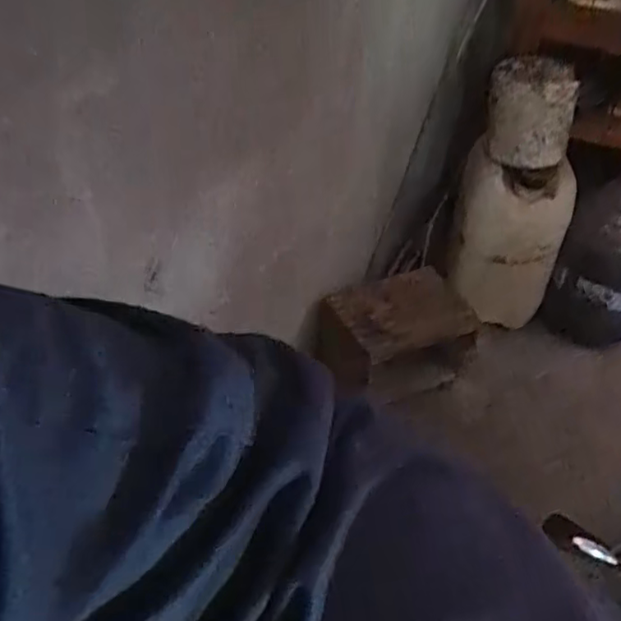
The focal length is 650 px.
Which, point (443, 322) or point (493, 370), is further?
point (493, 370)

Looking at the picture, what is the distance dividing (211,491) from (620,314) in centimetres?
150.9

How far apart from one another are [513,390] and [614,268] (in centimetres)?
39.8

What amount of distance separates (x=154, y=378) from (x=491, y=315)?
1.495 metres

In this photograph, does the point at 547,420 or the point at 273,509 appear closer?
the point at 273,509

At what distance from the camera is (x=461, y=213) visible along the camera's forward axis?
1522 millimetres

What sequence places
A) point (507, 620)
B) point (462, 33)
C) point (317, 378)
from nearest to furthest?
1. point (507, 620)
2. point (317, 378)
3. point (462, 33)

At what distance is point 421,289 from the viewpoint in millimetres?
1296

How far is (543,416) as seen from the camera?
5.394ft

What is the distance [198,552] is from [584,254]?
1.415 metres

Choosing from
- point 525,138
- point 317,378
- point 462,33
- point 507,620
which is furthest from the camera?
point 462,33

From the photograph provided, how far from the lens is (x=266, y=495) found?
19.4 cm

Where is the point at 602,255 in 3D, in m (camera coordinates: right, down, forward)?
(0.646, -0.123, 1.435)

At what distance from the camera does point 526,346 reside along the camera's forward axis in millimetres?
1615

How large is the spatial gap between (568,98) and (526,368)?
66.2 cm

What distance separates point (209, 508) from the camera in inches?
7.61

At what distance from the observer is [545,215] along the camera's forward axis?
141.4cm

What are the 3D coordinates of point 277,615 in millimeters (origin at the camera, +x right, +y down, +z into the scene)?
(-10, 90, 191)

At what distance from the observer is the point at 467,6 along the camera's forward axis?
145.4 centimetres

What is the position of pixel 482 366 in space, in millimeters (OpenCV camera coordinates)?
(436, 143, 1645)

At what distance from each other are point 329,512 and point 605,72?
4.511 ft

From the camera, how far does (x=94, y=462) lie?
179 mm

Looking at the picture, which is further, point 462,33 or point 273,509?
point 462,33
